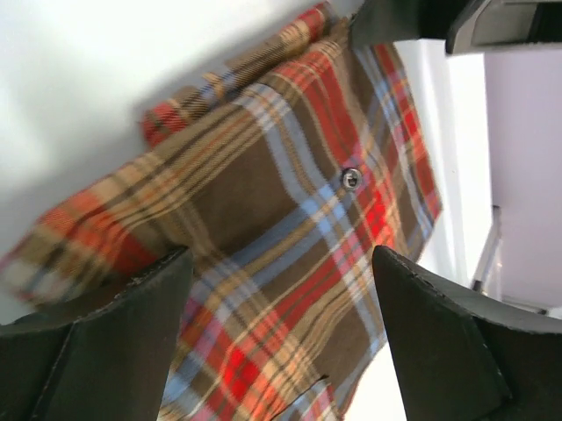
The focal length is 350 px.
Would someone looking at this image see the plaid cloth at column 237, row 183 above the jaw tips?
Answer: Yes.
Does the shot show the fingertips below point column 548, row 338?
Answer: No.
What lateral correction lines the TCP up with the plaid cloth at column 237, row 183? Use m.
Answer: Just about 0.017 metres to the left.
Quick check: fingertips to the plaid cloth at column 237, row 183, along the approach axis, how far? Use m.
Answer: Approx. 0.024 metres.
